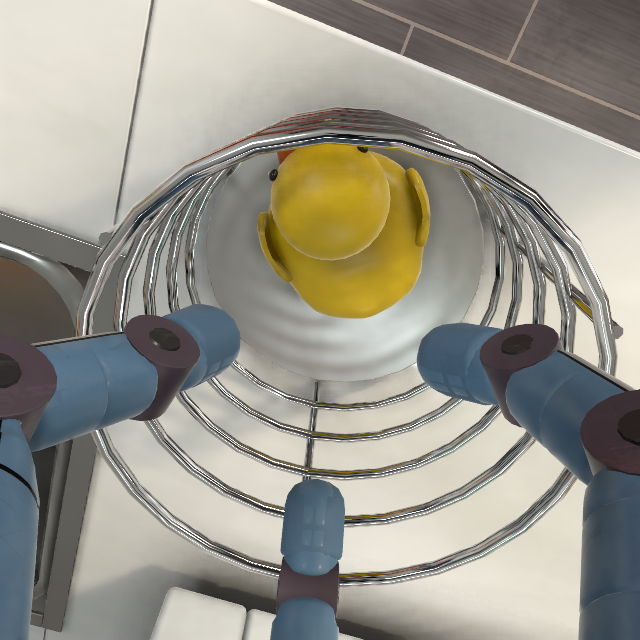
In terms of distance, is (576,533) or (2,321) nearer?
(576,533)

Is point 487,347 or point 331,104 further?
point 331,104

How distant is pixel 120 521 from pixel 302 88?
30.2cm

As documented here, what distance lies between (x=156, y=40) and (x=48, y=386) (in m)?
0.19

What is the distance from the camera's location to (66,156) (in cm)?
23.4

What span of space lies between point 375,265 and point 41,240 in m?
0.17

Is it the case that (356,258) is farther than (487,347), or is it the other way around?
(356,258)

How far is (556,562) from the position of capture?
0.33m

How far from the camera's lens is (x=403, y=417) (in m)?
0.29

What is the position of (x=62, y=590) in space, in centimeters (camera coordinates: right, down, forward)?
(-19.6, 20.6, 37.1)

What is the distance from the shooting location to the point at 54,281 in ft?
0.86

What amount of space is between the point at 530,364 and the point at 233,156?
7.6cm

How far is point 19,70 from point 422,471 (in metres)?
0.30

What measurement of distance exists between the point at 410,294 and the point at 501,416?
0.10 m

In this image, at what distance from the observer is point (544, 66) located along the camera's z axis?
1.00m

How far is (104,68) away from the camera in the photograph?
8.54 inches

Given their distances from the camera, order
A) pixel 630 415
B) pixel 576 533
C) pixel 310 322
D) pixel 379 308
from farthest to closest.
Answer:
pixel 576 533 → pixel 310 322 → pixel 379 308 → pixel 630 415

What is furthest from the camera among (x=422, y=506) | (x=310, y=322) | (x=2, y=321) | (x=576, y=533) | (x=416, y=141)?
(x=2, y=321)

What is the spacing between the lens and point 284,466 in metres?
0.21

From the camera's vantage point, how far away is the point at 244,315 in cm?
26.1

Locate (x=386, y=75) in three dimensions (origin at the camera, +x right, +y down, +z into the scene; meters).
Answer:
(0.029, -0.106, 0.212)

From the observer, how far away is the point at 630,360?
0.867 feet

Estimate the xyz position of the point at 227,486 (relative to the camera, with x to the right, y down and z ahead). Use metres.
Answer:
(-0.035, 0.063, 0.186)
